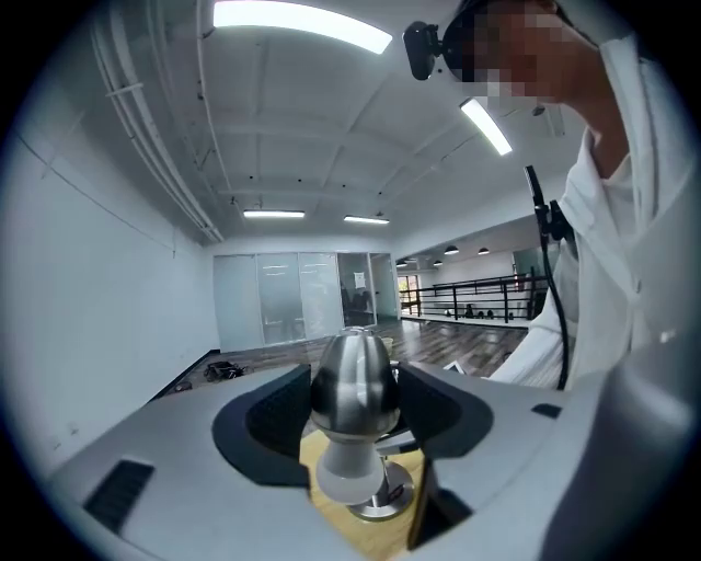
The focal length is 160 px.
**Question:** From this vantage point, how far off is point (381, 265)? Use m.
**Answer:** about 5.71 m

**Question:** Now find how far point (344, 324) is from point (400, 290). Use m.
**Answer:** about 2.37 m

**Question:** What's the camera depth reading for point (344, 324)? Use m.
**Answer:** about 4.71 m

**Question:** Is it point (400, 290) or point (500, 333) that's farther from the camera?
**Answer:** point (400, 290)

**Question:** How far off is point (265, 164) from whoever took this picture? Use m.
**Answer:** about 2.67 m

**Question:** Is distance camera to point (349, 252) smaller than 10 m?
**Answer:** yes

**Question:** So how far away from us is point (338, 151) in this picture? Use m.
**Answer:** about 2.73 m

